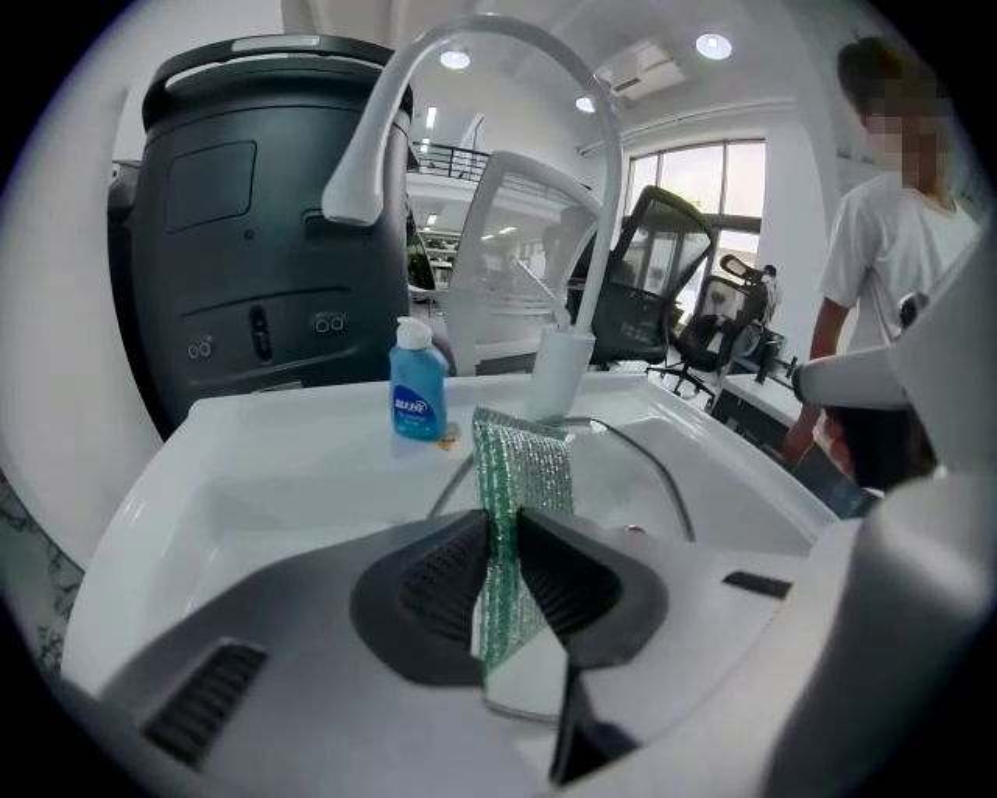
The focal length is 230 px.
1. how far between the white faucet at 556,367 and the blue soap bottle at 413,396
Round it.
5 inches
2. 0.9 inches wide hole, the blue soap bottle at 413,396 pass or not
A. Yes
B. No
B. No
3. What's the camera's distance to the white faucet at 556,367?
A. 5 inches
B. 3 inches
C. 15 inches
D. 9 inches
D. 9 inches
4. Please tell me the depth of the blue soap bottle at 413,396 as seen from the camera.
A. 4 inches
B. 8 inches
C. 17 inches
B. 8 inches
